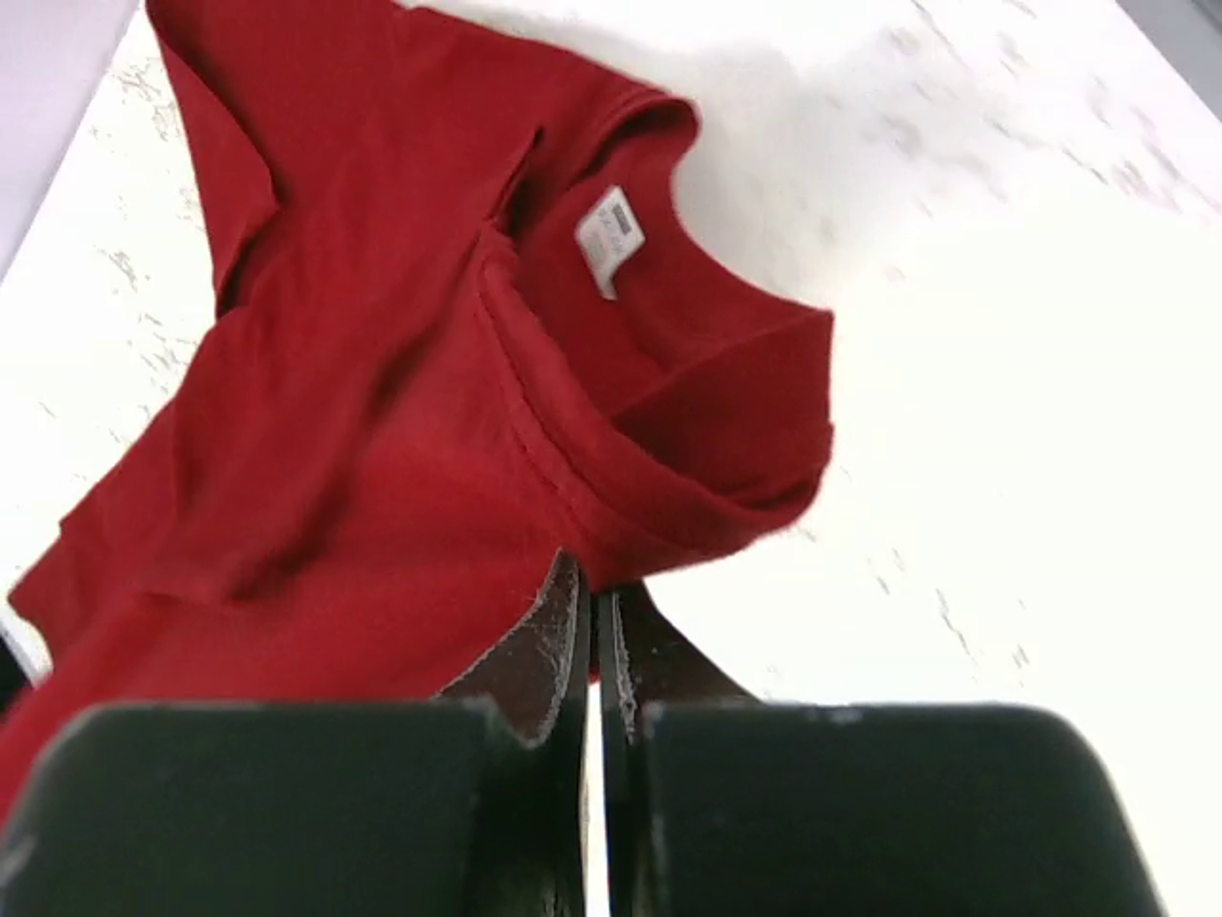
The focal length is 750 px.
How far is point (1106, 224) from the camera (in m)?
0.244
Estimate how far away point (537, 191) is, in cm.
30.7
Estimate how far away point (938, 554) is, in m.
0.286
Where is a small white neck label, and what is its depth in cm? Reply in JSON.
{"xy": [611, 237], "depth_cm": 27.2}
